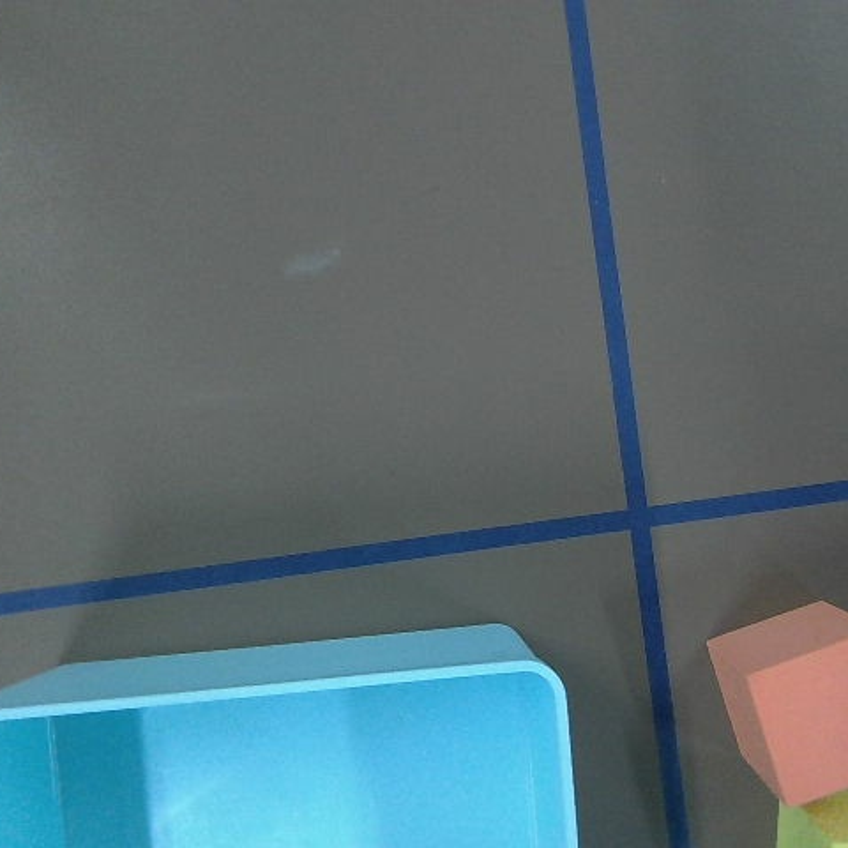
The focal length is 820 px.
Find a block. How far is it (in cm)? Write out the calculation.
Pixel: (806, 675)
Endpoints: (785, 614), (843, 788)
Size in pixels = √((843 - 785)² + (788 - 614)²) = 183 px
Physical size ≈ 8.1 cm
Depth = focal length · physical size / size in pixels = 820 · 8.1 / 183 = 36.3 cm
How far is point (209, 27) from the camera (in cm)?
39.7
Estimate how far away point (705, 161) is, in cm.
41.2
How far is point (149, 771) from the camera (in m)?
0.390
